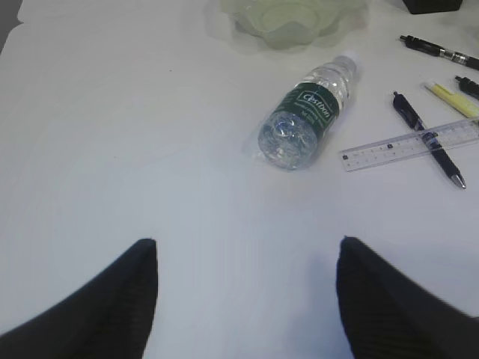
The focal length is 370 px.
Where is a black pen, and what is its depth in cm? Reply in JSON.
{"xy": [401, 105], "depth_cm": 44.6}
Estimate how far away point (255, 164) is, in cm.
41.8
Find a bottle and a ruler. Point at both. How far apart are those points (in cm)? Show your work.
Bottle: pixel (292, 134), depth ~ 37.7 cm
Ruler: pixel (461, 132), depth ~ 41.5 cm
Gap in the image plane ~ 19.4 cm
Depth gap = 41.5 - 37.7 = 3.8 cm
Total distance = sqrt(gap in the image plane**2 + depth gap**2) = sqrt(19.4**2 + 3.8**2) = 19.8 cm
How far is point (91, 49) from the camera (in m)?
0.574
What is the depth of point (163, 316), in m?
0.326
